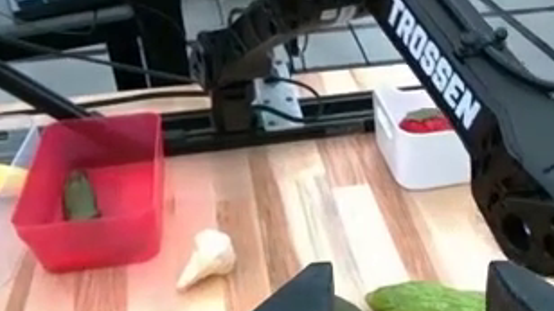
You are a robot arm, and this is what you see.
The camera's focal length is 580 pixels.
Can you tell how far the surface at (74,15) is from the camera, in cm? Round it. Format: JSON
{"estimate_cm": 96}

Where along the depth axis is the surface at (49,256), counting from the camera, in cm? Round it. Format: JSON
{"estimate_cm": 58}

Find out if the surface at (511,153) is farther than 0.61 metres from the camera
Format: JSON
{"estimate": false}

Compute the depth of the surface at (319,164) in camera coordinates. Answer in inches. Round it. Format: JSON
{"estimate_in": 28}

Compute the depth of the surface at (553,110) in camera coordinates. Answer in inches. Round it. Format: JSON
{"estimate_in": 11}

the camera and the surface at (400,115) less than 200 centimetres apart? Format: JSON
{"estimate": true}

